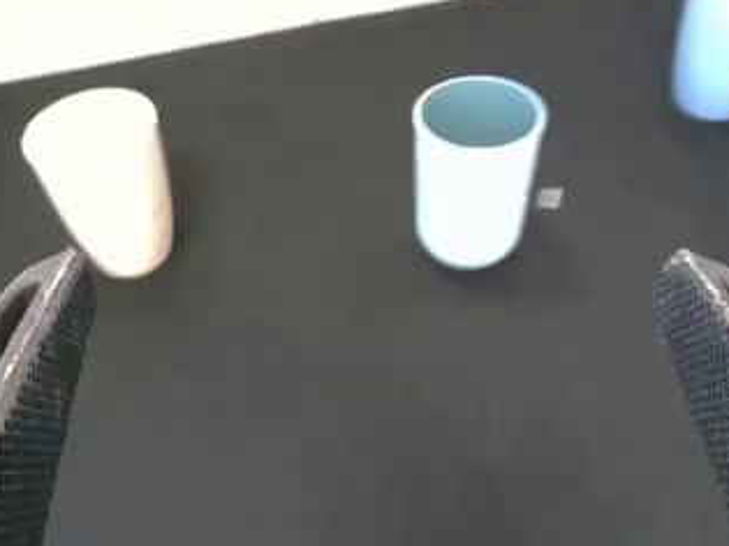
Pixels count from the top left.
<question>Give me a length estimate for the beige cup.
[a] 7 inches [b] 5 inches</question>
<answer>b</answer>
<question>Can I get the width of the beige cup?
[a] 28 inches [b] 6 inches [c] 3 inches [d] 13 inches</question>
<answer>c</answer>
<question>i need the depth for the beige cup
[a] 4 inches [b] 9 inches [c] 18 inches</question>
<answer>c</answer>
